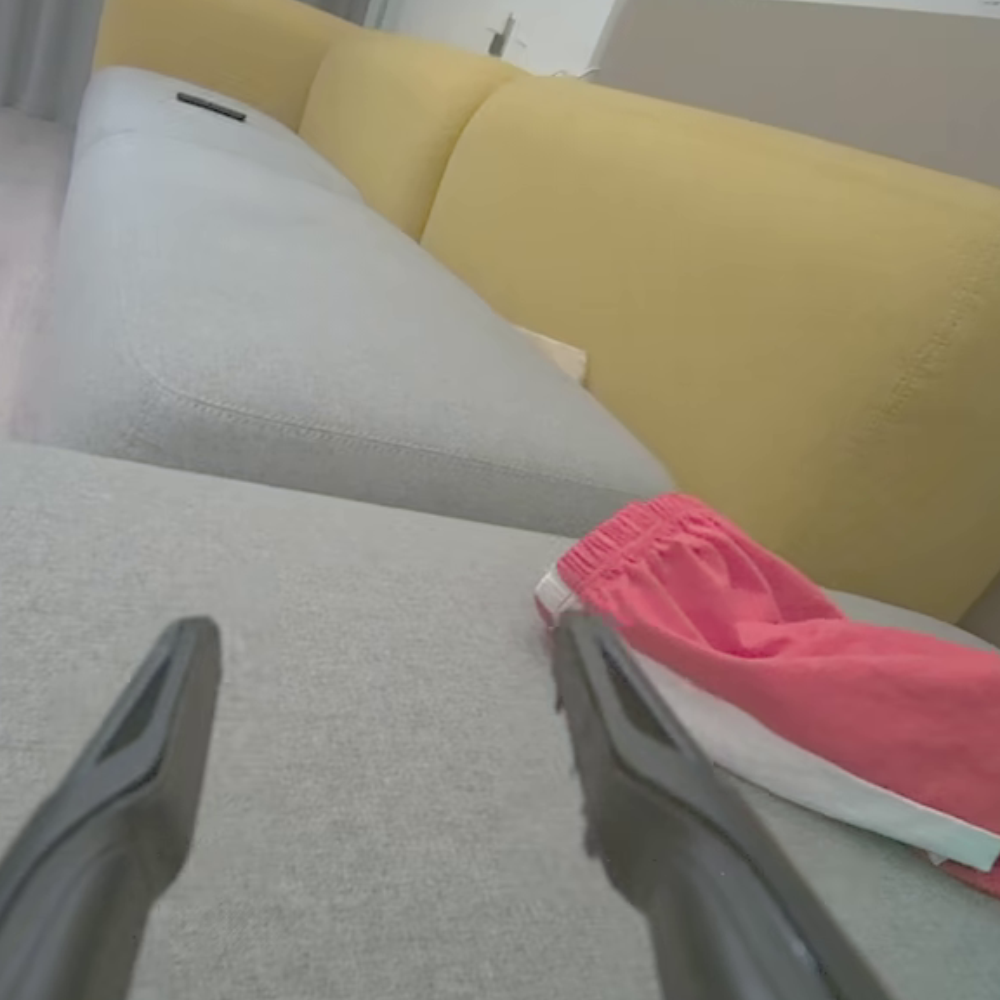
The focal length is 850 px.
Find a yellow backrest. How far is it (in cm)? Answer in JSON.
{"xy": [855, 327], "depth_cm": 74.0}
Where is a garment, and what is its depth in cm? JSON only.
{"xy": [962, 752], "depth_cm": 31.2}
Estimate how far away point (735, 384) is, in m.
0.853
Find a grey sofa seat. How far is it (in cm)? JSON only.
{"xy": [276, 353], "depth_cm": 66.8}
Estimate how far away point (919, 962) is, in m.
0.278
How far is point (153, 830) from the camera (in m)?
0.081
